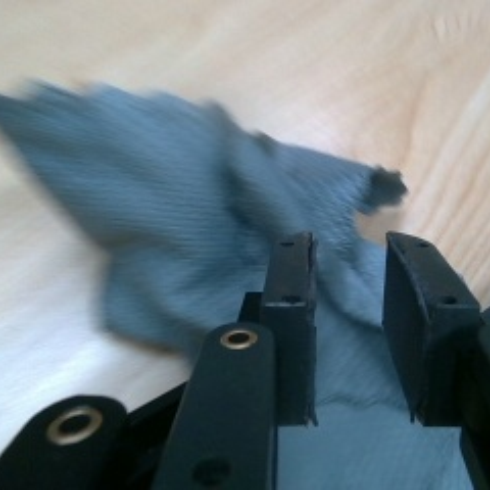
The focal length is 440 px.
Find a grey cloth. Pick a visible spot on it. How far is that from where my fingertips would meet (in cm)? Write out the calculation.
Where the fingertips would meet: pixel (344, 274), depth ≈ 11.4 cm
Grey cloth: pixel (180, 235), depth ≈ 13.5 cm
Ahead = object depth - fingertip depth = 13.5 - 11.4 = 2.1 cm
Right of the fingertips ≈ -4.8 cm
Down from the fingertips ≈ -1.0 cm
Total distance = √(ahead² + right² + down²) = √(2.1² + (-4.8)² + (-1.0)²) = 5.3 cm
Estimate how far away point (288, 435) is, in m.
0.132
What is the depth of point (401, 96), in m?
0.214
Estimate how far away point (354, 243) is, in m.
0.156
